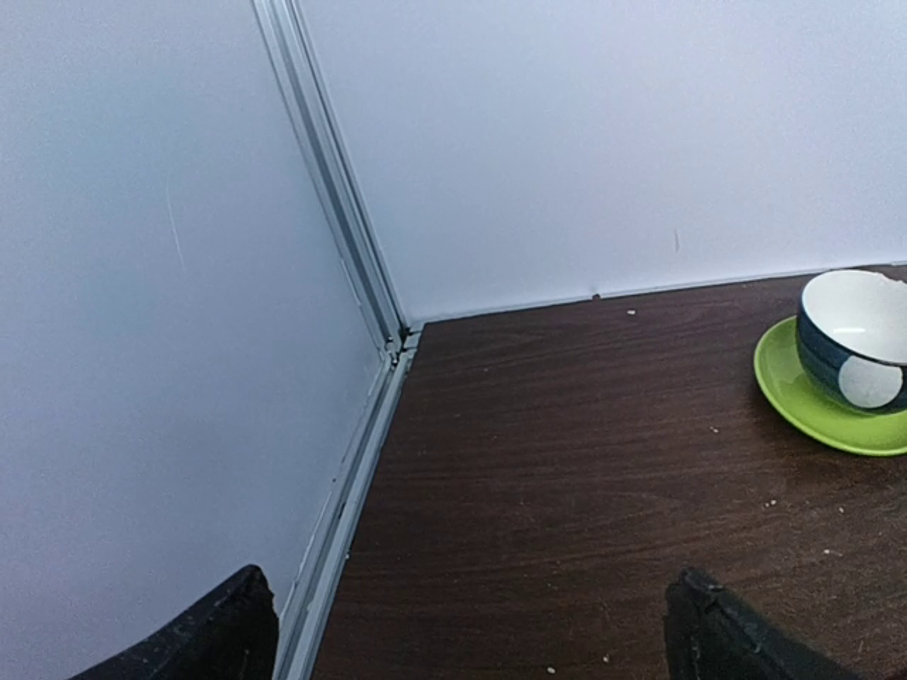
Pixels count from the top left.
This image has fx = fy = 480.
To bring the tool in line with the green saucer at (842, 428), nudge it right.
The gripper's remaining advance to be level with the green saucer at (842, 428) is 13.3 centimetres.
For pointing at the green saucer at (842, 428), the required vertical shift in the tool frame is down.
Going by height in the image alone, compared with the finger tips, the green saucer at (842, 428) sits higher.
